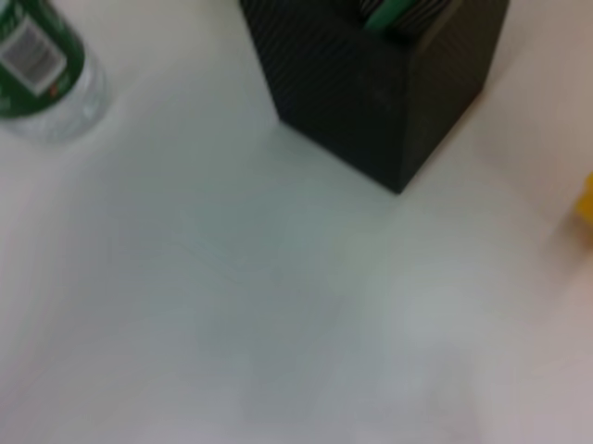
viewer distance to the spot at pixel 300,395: 22.2 centimeters
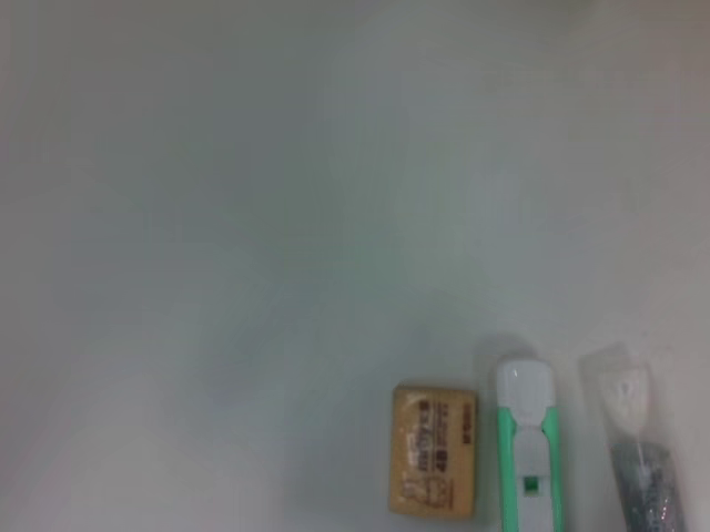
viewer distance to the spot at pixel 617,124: 18.6 centimeters
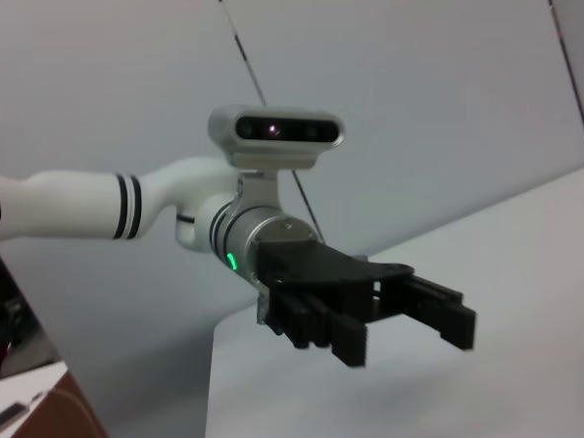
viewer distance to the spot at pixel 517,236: 72.0 centimeters
